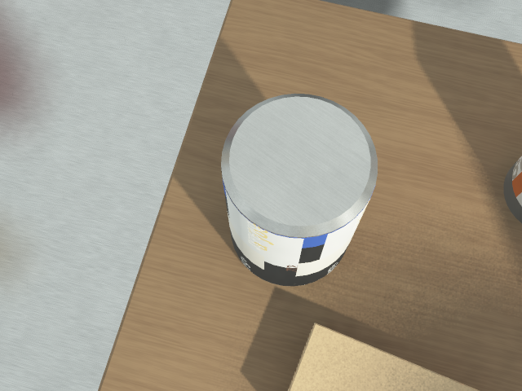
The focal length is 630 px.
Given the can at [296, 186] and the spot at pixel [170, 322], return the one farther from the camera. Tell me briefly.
The spot at pixel [170, 322], it's more distant.
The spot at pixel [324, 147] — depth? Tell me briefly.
Around 29.6 centimeters.
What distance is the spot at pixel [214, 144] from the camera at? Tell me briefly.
Roughly 41.8 centimeters from the viewpoint.
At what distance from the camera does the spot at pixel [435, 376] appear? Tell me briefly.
The camera is 33.3 centimeters from the spot at pixel [435, 376].
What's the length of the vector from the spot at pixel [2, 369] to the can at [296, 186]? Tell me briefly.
It comes to 108.6 centimeters.
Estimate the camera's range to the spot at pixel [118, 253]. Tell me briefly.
Estimated at 127.0 centimeters.
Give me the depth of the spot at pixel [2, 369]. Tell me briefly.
Estimated at 119.1 centimeters.
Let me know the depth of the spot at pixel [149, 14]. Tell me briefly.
Approximately 147.4 centimeters.
